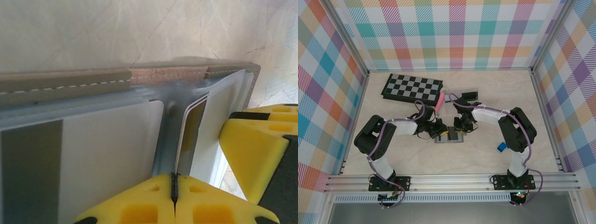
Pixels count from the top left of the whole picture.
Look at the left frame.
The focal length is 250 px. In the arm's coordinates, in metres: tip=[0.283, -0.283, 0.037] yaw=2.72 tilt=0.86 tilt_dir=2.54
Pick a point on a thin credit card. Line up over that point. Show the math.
Thin credit card: pixel (188, 126)
Where the gripper would land: (159, 178)
Offset right in the image ≈ 0.015 m
Offset up in the image ≈ 0.018 m
Image right, in the arm's axes = (cos(yaw), sin(yaw)) = (cos(2.72), sin(2.72)) = (-0.912, 0.409)
Image up, in the arm's axes = (-sin(yaw), cos(yaw)) = (-0.409, -0.912)
Move = offset right × image right + offset up × image up = 0.015 × (-0.912, 0.409) + 0.018 × (-0.409, -0.912) = (-0.021, -0.010) m
Target = tip + move = (0.283, -0.283) + (-0.021, -0.010) = (0.262, -0.293) m
Distance to move = √((-0.021)² + (-0.010)²) = 0.023 m
Lined up before the move (within 0.02 m)? 0.023 ≥ 0.02, so no
